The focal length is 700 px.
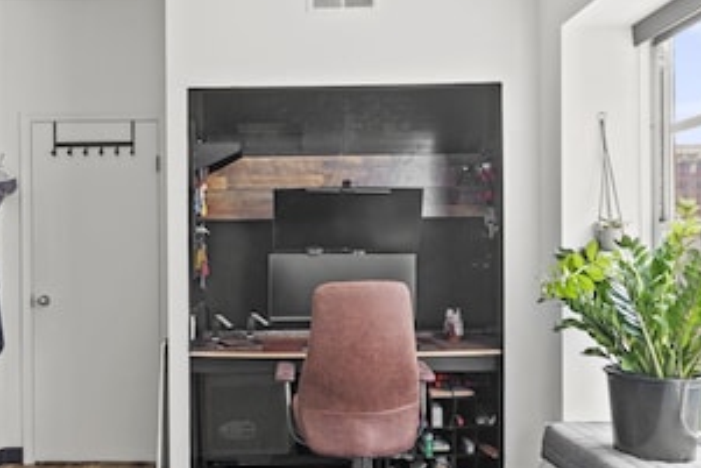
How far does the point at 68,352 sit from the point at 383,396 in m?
2.12

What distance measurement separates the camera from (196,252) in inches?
140

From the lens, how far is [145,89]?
4.09 metres

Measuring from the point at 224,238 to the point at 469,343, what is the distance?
1.50m

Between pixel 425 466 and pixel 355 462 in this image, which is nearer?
pixel 355 462

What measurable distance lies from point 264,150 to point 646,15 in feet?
6.38

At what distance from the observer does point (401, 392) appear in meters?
2.97

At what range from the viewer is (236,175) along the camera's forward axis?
154 inches

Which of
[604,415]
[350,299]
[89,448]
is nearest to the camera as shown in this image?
[350,299]

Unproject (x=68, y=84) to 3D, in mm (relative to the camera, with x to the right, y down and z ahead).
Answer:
(-1692, -890, 4060)

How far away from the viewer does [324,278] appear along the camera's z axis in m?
3.95

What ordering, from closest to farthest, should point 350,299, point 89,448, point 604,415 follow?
point 350,299, point 604,415, point 89,448

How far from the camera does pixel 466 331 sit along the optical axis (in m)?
4.11

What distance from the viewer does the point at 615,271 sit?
2.86 meters

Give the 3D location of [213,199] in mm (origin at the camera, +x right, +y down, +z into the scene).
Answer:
(-782, -192, 3884)

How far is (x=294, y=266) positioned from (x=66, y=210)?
4.69 ft

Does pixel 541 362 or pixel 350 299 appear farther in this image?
pixel 541 362

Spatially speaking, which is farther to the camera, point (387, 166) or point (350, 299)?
point (387, 166)

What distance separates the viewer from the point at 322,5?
11.5ft

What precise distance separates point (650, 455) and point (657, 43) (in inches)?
70.3

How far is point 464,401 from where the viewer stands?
151 inches

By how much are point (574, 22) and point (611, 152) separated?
23.9 inches

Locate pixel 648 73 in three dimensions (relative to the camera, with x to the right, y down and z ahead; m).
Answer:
(1.30, -0.71, 3.43)
